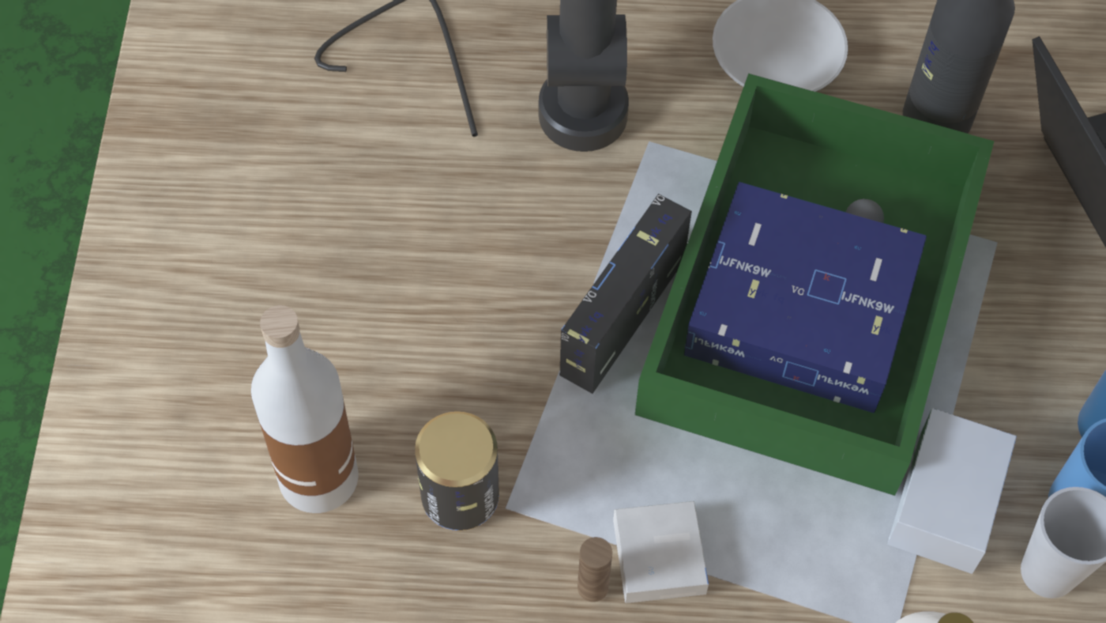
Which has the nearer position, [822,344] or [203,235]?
[822,344]

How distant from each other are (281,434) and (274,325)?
0.138 m

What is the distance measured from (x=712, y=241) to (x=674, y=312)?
0.502 feet

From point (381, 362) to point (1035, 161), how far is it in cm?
72.7

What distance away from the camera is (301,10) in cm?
192.7

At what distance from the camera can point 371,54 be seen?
1897 millimetres

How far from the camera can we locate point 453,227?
5.864ft

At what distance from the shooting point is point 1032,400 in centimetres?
169.6

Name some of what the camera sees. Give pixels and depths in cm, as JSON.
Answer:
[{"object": "bowl", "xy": [780, 42], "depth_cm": 190.8}]

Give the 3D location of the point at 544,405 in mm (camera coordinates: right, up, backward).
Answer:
(-8, -92, -1687)

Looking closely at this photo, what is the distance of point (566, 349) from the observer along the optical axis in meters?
1.646

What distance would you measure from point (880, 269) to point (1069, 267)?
0.224m

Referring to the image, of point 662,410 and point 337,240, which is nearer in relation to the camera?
point 662,410

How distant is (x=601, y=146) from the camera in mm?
1830

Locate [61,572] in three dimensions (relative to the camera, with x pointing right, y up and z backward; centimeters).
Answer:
(-45.5, -24.1, -159.5)

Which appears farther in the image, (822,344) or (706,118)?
(706,118)

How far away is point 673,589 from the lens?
156.8 cm

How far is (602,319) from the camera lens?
63.95 inches
